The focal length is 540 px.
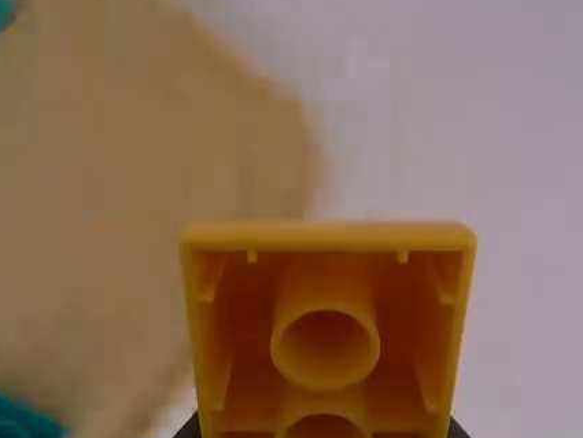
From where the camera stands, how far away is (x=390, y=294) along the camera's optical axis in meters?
0.066

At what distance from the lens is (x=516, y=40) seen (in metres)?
0.177

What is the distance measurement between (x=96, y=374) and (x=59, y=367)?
1.1 cm

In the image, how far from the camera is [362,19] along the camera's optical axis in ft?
0.562

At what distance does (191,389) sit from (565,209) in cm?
13.8

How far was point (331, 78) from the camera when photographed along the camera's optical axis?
0.559 ft

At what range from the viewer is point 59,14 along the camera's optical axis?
0.528ft

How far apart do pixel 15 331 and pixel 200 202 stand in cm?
6.7

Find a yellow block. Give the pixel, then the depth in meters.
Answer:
(325, 389), 0.063 meters

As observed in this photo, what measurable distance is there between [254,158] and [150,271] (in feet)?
0.154

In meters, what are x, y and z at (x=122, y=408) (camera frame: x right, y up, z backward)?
(-0.052, -0.058, -0.165)

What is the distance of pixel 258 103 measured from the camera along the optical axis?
0.550 feet

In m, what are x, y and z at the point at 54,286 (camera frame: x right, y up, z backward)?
(-0.071, -0.020, -0.162)

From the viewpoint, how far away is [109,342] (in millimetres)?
164

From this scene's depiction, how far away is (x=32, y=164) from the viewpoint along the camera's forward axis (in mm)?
161
